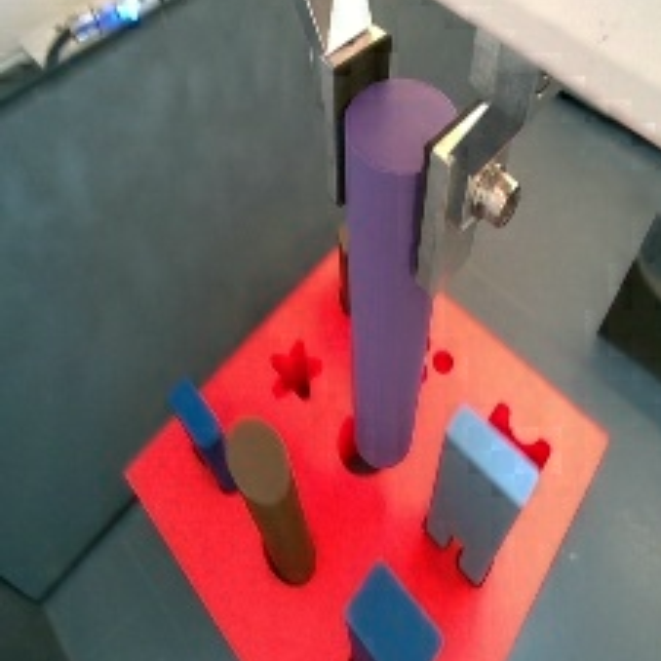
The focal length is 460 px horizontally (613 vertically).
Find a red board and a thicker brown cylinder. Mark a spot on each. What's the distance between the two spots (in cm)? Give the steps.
Red board: pixel (282, 633), depth ≈ 25.6 cm
Thicker brown cylinder: pixel (255, 454), depth ≈ 19.7 cm
Gap across the image ≈ 8.9 cm
Depth gap = 25.6 - 19.7 = 5.9 cm
Total distance = √(gap across the image² + depth gap²) = √(8.9² + 5.9²) = 10.7 cm
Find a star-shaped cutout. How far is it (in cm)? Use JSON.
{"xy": [293, 369], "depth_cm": 35.0}
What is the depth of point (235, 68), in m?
0.378
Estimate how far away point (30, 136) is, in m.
0.303
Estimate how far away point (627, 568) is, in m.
0.316
